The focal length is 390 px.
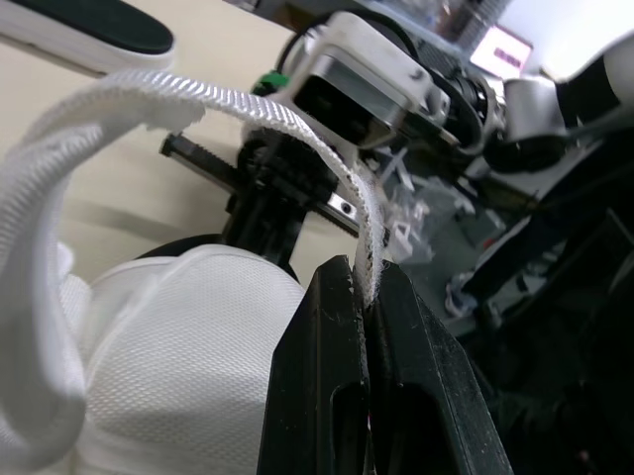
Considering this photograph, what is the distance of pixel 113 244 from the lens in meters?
0.196

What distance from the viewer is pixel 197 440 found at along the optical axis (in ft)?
0.293

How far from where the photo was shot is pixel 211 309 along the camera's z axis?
119 millimetres

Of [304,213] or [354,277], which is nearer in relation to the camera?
[354,277]

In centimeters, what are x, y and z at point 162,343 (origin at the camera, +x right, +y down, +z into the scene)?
(-4.1, 2.7, 10.2)

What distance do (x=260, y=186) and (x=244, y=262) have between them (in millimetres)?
52

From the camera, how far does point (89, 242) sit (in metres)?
0.190

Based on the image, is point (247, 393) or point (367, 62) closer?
point (247, 393)

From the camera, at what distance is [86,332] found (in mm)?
107

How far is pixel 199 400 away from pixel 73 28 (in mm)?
296

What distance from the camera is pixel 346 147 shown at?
0.180 meters

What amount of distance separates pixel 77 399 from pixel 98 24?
30.1 cm

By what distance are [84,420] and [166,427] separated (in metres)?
0.017

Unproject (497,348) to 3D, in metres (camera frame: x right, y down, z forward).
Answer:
(0.276, 0.169, 0.602)

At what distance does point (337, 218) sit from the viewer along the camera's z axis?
0.664ft

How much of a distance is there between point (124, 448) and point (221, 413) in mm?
21

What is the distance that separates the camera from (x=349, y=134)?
169 millimetres

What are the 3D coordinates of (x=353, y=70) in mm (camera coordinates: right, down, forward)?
(13, -63, 145)

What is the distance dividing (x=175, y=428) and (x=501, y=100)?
1.063 feet

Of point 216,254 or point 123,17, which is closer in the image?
point 216,254

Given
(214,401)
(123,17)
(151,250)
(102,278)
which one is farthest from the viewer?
(123,17)

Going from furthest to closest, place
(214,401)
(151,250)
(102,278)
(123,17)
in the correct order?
(123,17)
(151,250)
(102,278)
(214,401)

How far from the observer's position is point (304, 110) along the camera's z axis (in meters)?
0.167
